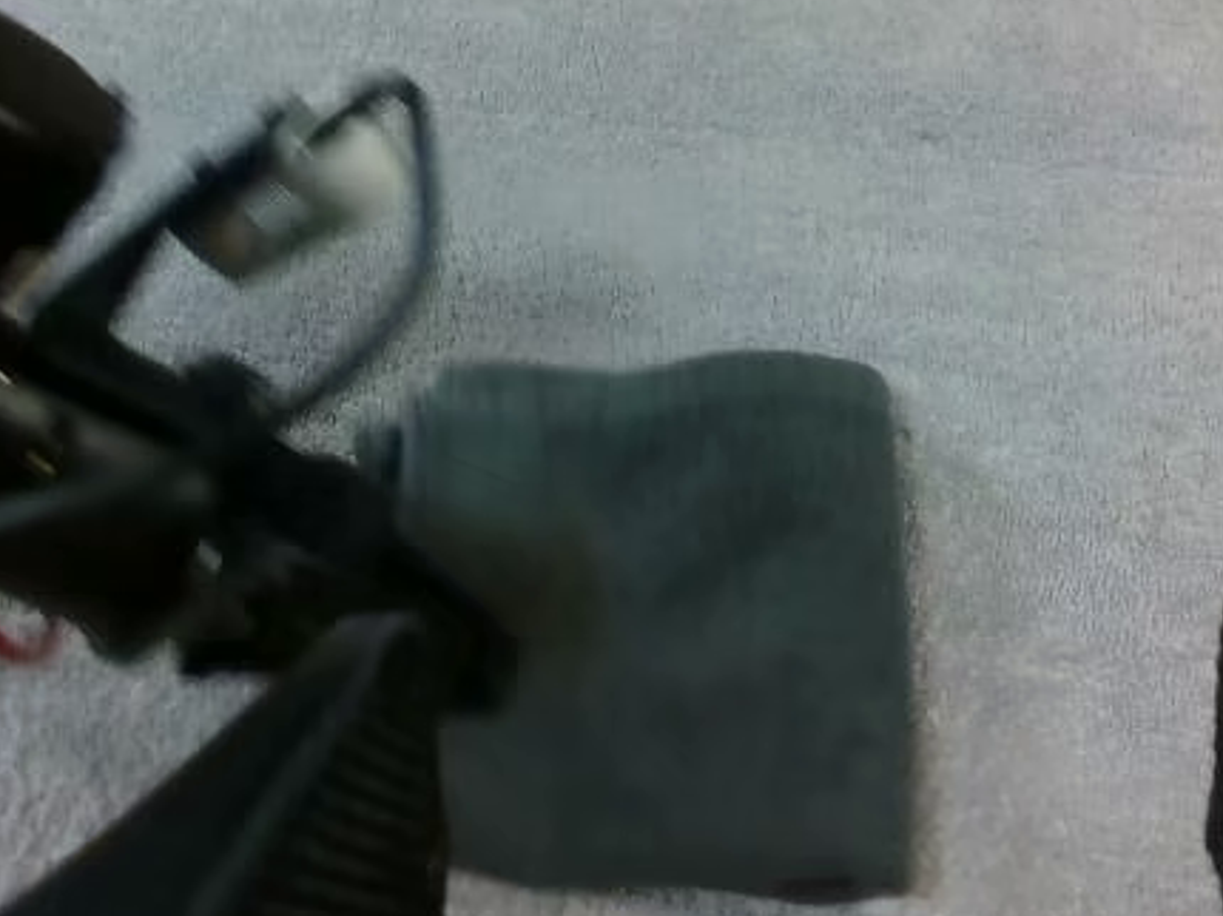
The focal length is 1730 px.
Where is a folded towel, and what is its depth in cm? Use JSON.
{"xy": [675, 576], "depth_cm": 48.2}
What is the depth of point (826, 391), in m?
0.503
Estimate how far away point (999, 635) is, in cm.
46.2
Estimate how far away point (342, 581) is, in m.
0.390
